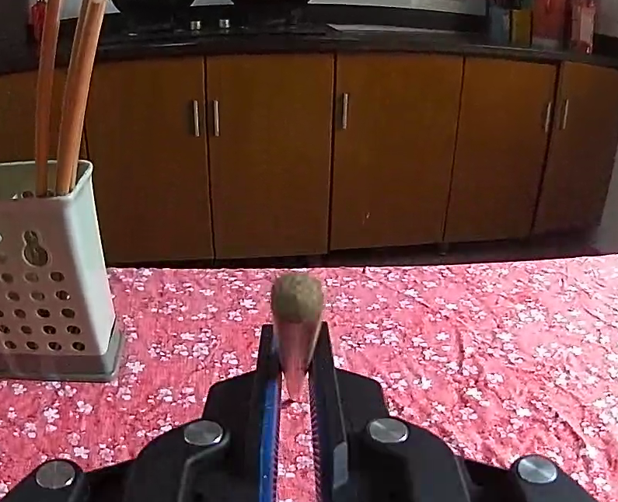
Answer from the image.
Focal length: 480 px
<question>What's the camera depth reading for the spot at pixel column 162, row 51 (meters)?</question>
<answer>1.23 m</answer>
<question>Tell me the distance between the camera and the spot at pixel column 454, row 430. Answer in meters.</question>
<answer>0.29 m</answer>
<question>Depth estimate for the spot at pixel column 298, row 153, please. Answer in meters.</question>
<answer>1.45 m</answer>
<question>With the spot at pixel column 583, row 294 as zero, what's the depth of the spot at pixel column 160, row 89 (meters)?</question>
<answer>0.86 m</answer>
